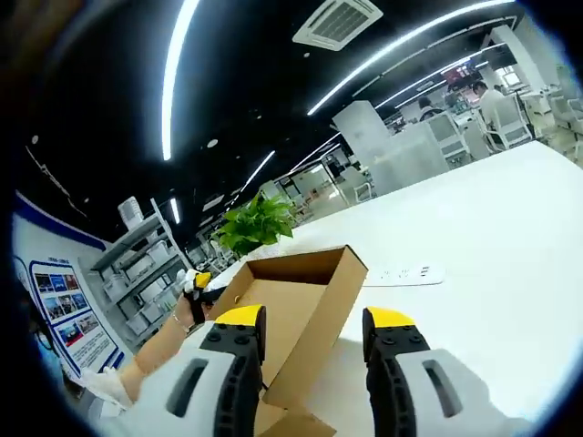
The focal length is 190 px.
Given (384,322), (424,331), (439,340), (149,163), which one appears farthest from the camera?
(149,163)

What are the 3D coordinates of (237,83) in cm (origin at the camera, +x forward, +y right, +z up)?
(184.2, -88.3, 176.4)

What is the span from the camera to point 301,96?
293.8 centimetres

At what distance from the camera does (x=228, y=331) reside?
0.075 meters

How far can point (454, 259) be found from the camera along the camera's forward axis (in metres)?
0.263

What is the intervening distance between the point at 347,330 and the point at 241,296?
0.216 m

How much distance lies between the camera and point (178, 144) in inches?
88.94

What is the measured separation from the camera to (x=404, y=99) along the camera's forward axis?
13.176 ft

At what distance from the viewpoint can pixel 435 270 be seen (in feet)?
0.904

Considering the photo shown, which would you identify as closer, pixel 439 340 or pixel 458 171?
pixel 439 340

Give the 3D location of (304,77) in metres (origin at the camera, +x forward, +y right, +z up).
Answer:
(2.400, -0.036, 2.282)

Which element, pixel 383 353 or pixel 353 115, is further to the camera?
pixel 353 115

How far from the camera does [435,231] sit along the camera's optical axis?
1.221 ft

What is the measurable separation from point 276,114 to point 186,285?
3584 mm

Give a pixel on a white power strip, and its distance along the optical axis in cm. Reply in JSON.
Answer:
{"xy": [404, 273], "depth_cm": 32.9}

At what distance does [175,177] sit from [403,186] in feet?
12.311

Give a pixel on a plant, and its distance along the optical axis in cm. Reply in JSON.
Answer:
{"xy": [255, 223], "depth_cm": 74.7}

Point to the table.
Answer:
(492, 246)

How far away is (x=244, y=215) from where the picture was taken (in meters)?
0.760

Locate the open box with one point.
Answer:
(296, 305)

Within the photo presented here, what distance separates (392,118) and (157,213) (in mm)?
5838
